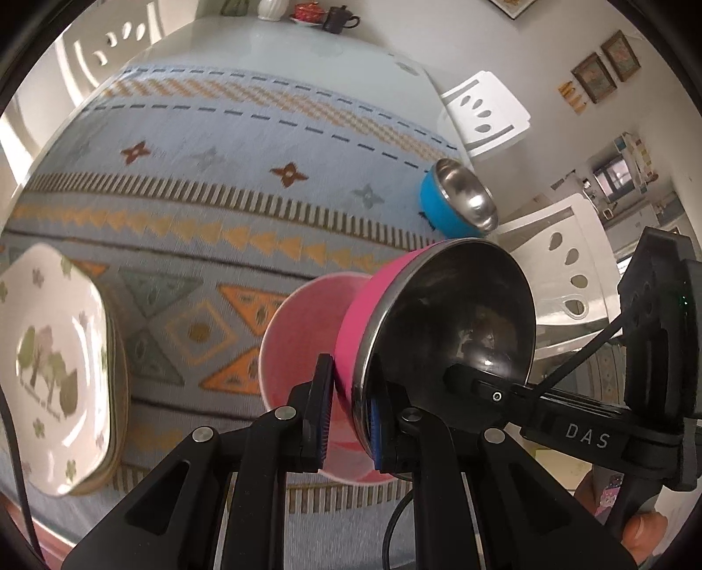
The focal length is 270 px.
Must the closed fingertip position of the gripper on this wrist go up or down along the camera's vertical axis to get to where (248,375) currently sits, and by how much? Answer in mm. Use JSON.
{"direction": "down", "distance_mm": 32}

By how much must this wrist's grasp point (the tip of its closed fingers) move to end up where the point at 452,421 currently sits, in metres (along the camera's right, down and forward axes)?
(0.063, 0.043, 0.010)

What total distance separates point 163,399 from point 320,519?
16.7 cm

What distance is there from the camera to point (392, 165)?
364 millimetres

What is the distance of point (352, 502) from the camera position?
190 mm

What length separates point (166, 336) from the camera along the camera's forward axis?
0.594ft

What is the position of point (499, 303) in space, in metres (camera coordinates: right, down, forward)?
(0.089, 0.006, 0.140)

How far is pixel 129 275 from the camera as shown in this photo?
0.589ft

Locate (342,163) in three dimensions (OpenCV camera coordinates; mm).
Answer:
(-8, -169, 324)

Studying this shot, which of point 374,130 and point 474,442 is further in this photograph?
point 374,130

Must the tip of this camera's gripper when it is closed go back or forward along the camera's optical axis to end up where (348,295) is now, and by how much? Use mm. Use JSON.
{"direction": "forward", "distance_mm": 63}

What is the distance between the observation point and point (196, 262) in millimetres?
211

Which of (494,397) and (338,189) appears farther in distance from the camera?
(338,189)

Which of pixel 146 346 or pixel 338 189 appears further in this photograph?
pixel 338 189

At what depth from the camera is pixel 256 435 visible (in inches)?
2.51

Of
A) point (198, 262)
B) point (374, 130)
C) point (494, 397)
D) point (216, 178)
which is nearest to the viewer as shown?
point (494, 397)

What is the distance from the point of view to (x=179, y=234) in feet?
0.69

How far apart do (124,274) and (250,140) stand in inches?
8.46

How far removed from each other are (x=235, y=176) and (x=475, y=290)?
10.10 inches

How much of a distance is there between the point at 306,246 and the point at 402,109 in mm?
420

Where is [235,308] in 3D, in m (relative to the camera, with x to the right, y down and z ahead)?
(-0.095, 0.013, 0.214)

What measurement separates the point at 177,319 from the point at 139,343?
42 mm

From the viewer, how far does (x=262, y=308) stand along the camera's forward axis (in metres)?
0.22

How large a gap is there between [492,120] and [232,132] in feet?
2.21

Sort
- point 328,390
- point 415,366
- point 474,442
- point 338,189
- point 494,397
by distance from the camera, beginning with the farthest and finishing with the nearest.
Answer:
1. point 338,189
2. point 415,366
3. point 494,397
4. point 328,390
5. point 474,442

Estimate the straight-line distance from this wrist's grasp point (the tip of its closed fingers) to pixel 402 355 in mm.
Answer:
44

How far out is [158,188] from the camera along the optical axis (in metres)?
0.21
